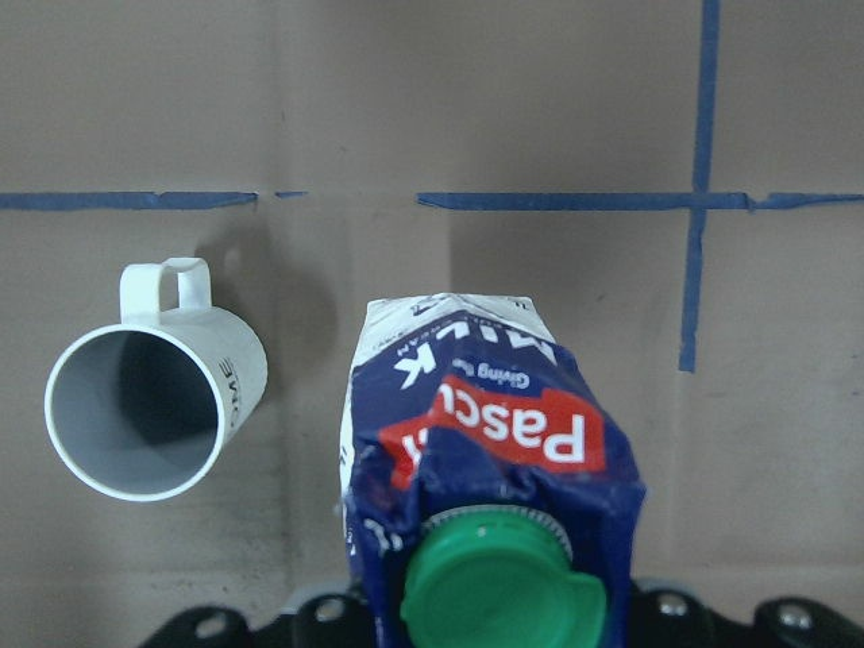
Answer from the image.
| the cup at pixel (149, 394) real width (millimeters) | 79 |
